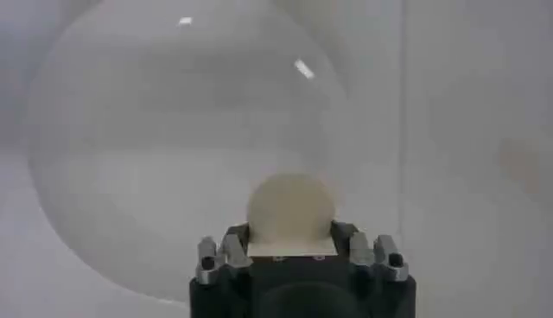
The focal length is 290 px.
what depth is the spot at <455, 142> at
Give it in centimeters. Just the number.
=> 32.5
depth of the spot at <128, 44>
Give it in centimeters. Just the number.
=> 26.9
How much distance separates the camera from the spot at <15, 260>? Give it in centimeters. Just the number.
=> 26.3
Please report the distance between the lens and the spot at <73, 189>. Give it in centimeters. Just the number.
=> 26.5
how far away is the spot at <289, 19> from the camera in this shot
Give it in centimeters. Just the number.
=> 29.5
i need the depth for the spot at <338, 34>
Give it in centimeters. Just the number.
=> 30.4
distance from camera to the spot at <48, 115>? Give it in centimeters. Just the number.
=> 25.2
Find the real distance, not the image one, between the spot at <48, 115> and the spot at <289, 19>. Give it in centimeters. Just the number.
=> 24.5
